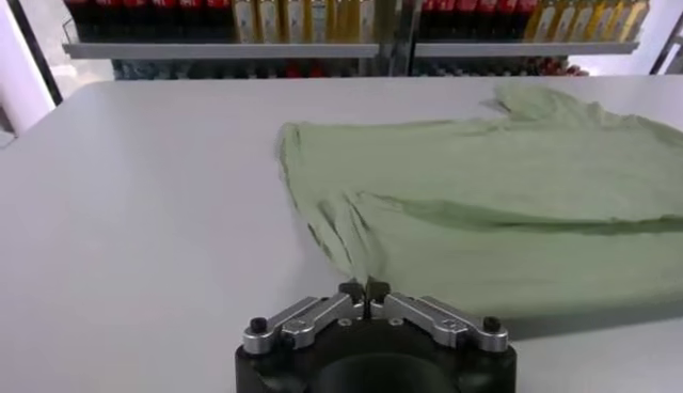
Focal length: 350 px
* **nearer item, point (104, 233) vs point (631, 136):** point (104, 233)
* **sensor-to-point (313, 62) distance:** 1245 mm
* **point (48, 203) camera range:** 320 mm
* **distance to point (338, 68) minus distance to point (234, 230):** 994 mm
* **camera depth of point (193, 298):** 247 mm
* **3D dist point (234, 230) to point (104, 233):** 107 mm
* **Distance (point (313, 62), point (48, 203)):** 1063 mm
